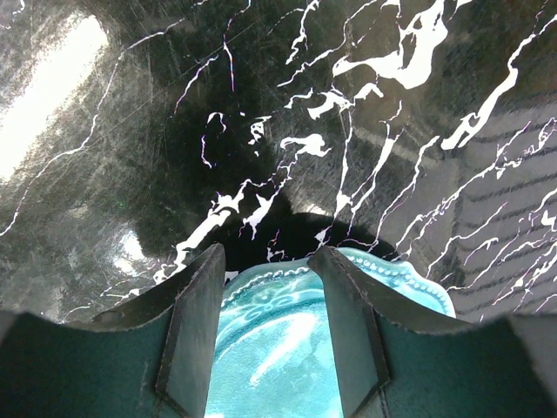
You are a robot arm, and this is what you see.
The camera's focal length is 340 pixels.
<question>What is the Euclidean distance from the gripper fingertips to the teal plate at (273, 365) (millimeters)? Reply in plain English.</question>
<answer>Straight-line range from the fingertips to the teal plate at (273, 365): 73 millimetres.</answer>
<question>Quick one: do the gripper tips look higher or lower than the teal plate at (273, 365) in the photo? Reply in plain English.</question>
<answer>In the photo, the gripper tips appear higher than the teal plate at (273, 365).</answer>
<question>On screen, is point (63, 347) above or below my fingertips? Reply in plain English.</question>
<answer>Point (63, 347) appears below the fingertips in the shot.</answer>
